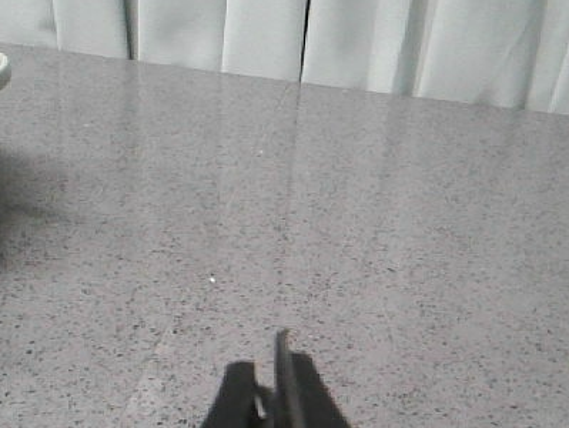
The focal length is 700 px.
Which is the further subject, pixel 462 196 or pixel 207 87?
pixel 207 87

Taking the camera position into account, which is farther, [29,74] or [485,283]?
[29,74]

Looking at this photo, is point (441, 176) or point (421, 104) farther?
point (421, 104)

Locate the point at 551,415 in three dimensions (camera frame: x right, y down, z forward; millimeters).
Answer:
(133, 101, 358)

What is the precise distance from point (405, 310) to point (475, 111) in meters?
0.388

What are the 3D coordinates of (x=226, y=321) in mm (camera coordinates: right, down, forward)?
(-33, 61, 399)

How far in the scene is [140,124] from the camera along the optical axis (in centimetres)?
64.3

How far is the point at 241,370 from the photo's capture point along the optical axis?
107 millimetres

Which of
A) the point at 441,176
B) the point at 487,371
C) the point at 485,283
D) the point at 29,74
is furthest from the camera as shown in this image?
the point at 29,74

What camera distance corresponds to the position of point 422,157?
24.89 inches

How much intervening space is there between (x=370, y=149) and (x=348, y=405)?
1.083ft

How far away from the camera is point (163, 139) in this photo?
0.618 m

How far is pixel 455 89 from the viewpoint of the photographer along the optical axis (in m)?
0.770

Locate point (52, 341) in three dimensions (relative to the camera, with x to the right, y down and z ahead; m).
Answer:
(-0.124, 0.068, 0.370)

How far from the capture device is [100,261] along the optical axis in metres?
0.440

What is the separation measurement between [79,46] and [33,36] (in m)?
0.057

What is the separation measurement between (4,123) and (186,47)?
25.2 centimetres

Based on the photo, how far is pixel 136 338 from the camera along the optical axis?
0.379m

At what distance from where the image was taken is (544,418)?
35.6cm

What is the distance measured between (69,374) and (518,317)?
0.262m

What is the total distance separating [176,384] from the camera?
1.152 ft

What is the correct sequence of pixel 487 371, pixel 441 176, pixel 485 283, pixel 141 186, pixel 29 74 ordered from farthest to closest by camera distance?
1. pixel 29 74
2. pixel 441 176
3. pixel 141 186
4. pixel 485 283
5. pixel 487 371

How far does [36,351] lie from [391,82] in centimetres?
52.8
